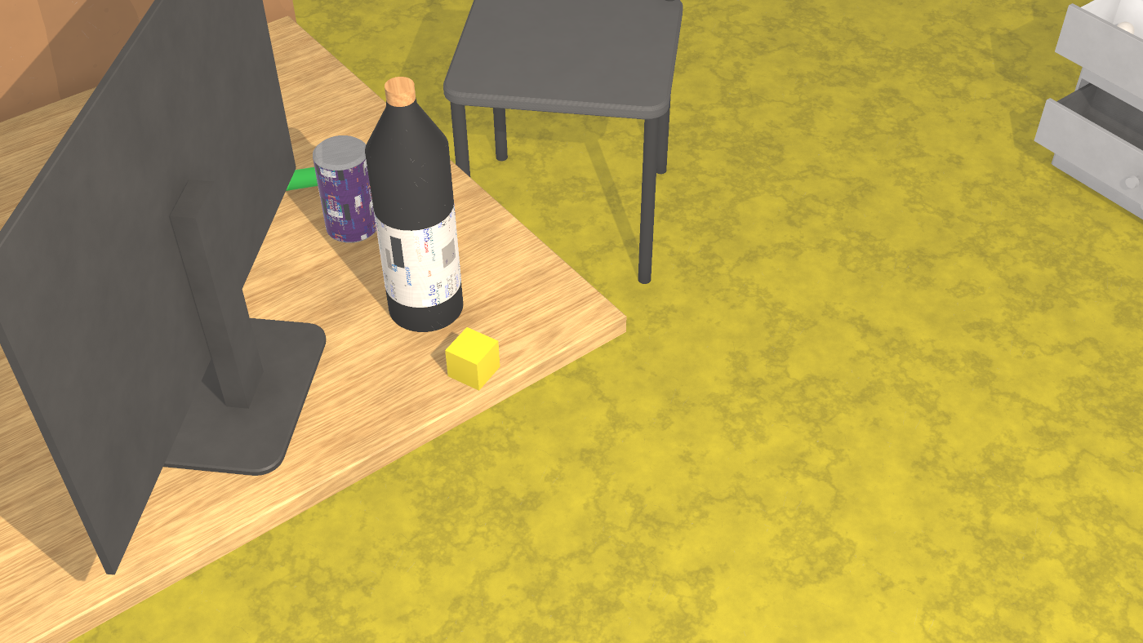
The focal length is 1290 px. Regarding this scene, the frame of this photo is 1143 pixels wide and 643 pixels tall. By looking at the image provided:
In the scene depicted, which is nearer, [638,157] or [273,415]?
[273,415]

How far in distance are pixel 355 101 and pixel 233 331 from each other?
1.913 feet

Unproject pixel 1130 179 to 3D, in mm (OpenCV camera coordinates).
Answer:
(1168, -298, 2692)

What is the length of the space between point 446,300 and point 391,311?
0.234 feet

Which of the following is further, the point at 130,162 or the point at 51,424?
the point at 130,162

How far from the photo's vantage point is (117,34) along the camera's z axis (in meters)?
1.816

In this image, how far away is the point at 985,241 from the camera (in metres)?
2.850

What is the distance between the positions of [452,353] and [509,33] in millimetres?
1361

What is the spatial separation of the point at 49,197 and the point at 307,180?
684mm

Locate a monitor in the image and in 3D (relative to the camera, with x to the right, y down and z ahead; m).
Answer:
(158, 271), at (-0.383, -0.047, 1.195)

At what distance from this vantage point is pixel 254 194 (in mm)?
1432

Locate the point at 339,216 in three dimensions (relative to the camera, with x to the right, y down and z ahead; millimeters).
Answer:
(-282, -128, 1565)

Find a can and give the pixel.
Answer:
(344, 188)

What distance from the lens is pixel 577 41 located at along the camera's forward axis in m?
2.596

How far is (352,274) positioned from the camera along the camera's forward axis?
1.559 metres

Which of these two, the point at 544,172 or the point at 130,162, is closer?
the point at 130,162

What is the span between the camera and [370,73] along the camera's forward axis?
130.98 inches

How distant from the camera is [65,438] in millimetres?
1042

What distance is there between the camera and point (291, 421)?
4.530 feet
